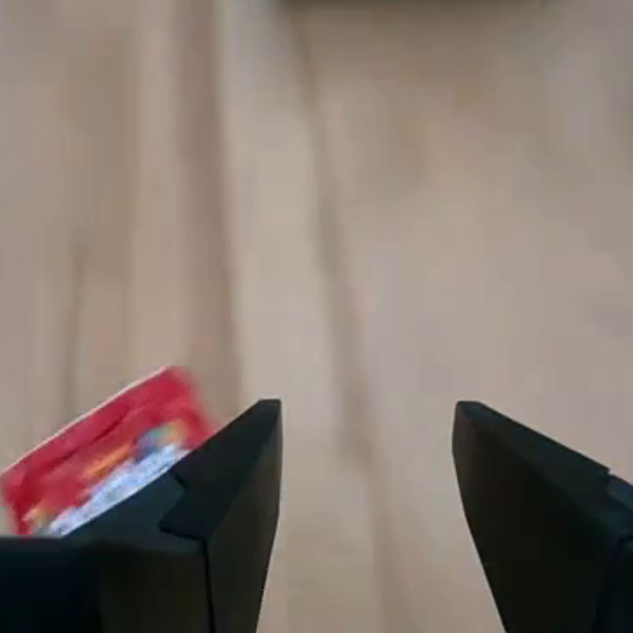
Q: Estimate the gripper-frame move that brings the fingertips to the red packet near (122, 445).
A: 85 mm to the left, 64 mm down, 87 mm forward
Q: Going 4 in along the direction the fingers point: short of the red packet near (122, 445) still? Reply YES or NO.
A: NO
